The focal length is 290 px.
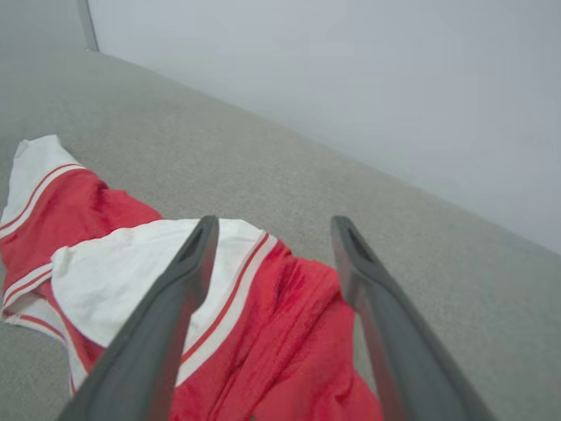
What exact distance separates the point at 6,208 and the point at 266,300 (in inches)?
10.58

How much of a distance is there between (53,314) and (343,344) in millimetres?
214

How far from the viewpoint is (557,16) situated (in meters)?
0.368

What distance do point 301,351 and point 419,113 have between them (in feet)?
1.619

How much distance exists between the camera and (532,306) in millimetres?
284

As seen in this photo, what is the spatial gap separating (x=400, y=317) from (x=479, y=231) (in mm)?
366

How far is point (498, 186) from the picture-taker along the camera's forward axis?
0.516 m

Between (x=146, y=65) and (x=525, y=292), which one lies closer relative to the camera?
(x=525, y=292)

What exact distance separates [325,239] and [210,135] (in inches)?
8.79

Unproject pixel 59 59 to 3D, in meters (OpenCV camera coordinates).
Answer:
(-0.444, -0.304, 0.537)

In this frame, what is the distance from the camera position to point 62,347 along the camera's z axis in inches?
7.49

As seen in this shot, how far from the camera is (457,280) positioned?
0.285 metres

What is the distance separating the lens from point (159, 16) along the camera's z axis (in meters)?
0.718

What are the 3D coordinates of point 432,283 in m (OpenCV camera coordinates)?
(0.146, 0.070, 0.276)

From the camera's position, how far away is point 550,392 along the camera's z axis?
0.223m

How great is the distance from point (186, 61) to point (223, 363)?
2.594ft

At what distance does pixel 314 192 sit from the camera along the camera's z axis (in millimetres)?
342

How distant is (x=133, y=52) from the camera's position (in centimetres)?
84.3

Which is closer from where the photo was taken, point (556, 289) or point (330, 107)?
point (556, 289)

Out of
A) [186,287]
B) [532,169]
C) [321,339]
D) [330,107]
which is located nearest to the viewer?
[186,287]

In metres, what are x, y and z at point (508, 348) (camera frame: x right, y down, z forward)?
(0.197, 0.119, 0.244)

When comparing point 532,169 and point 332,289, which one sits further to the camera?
point 532,169

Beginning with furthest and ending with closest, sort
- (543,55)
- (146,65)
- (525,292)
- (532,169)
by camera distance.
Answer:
(146,65) > (532,169) > (543,55) > (525,292)
